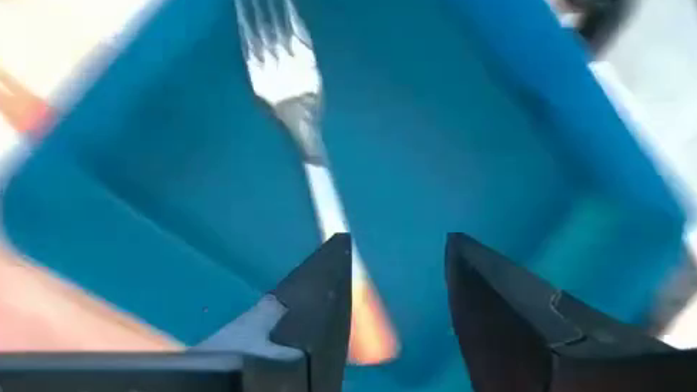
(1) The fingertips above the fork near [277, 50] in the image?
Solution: no
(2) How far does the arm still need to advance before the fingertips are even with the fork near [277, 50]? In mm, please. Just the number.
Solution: 131
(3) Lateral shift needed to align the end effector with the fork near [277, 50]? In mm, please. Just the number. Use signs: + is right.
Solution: -52
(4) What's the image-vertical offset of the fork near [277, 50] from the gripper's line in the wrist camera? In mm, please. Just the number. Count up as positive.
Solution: 37
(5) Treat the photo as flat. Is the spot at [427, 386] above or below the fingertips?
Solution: below
